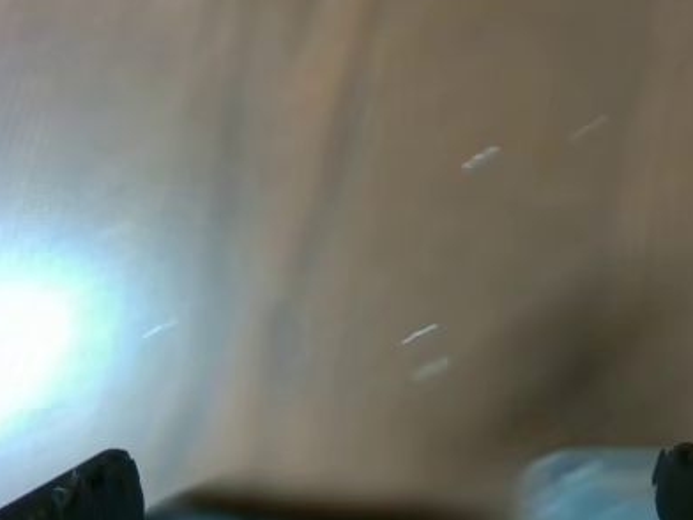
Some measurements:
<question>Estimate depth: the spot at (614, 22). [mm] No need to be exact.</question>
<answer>365 millimetres.</answer>
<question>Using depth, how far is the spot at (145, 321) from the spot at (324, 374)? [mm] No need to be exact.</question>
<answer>98 millimetres.</answer>
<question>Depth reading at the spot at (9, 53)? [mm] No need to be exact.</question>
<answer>315 millimetres.</answer>
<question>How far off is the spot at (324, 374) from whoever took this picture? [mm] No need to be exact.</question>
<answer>319 millimetres.</answer>
